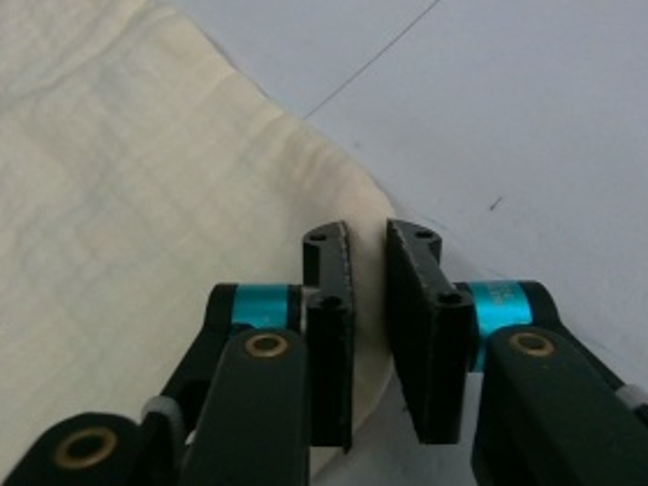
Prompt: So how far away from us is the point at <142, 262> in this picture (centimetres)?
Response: Approx. 12.9 cm.

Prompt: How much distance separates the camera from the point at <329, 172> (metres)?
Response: Approx. 0.123 m.

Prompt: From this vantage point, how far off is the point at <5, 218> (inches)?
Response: Approx. 5.7 in.

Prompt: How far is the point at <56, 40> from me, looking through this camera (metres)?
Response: Approx. 0.179 m.

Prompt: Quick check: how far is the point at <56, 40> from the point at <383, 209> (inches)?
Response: Approx. 5.7 in.

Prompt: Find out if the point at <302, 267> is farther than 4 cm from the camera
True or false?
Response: True.

